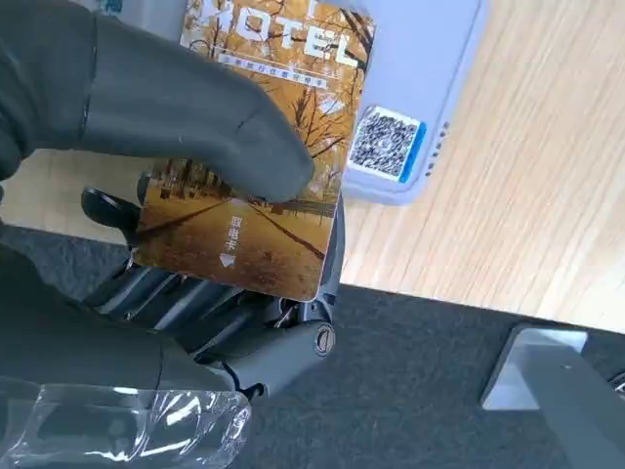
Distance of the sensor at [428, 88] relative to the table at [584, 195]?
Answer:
roughly 131 mm
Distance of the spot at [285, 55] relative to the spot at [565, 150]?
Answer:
roughly 157 mm
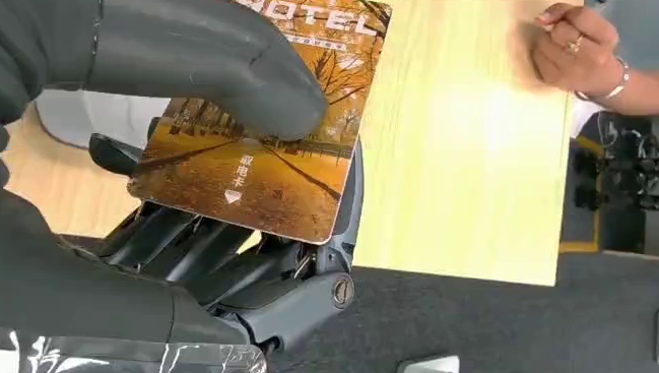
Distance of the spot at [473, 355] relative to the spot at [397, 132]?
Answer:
roughly 1559 mm
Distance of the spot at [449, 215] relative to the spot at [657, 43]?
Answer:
roughly 598 mm
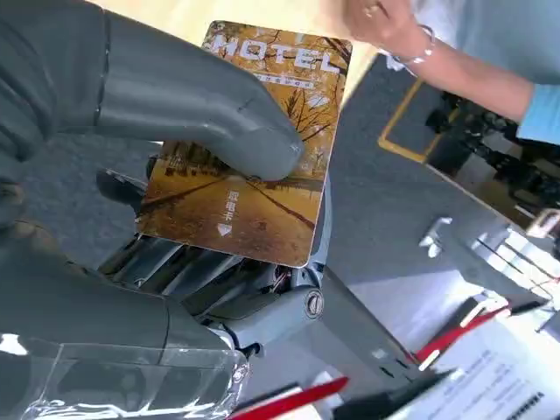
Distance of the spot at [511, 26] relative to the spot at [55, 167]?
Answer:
roughly 1213 mm
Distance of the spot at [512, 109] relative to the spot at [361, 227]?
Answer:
roughly 1929 mm
